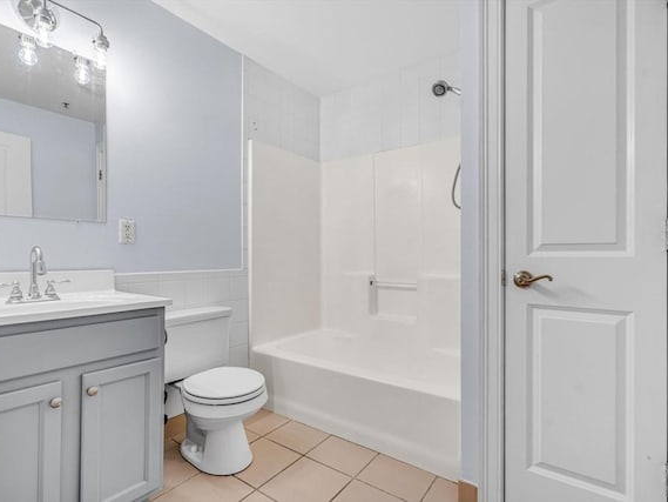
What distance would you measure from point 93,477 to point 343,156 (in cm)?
249

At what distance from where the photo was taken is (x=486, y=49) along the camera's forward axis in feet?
4.30

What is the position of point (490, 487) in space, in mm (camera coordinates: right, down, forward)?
(562, 847, 1304)

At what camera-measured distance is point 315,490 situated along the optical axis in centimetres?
159

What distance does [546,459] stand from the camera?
123cm

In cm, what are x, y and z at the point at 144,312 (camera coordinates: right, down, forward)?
(-72, 23, 141)

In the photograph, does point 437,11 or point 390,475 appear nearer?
point 390,475

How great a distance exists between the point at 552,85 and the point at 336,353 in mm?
2226

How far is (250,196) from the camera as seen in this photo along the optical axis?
246 cm

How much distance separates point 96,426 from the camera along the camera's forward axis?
1261 millimetres

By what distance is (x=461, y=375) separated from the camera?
4.50ft

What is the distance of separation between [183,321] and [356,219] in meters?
1.50

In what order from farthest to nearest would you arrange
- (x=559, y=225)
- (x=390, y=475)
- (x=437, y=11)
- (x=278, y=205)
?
(x=278, y=205) → (x=437, y=11) → (x=390, y=475) → (x=559, y=225)

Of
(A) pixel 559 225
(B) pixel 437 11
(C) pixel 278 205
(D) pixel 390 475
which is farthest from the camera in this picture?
(C) pixel 278 205

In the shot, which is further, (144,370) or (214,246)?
(214,246)

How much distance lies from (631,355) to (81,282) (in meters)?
2.13

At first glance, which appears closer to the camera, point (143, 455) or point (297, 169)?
point (143, 455)

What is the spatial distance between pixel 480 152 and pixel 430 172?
1.24 m

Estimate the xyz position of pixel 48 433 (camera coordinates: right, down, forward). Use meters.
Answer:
(-0.89, 0.57, 1.16)

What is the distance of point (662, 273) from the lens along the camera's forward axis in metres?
1.05

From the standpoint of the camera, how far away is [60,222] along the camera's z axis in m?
1.64

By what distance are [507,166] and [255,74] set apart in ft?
6.34

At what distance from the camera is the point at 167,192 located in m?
2.03
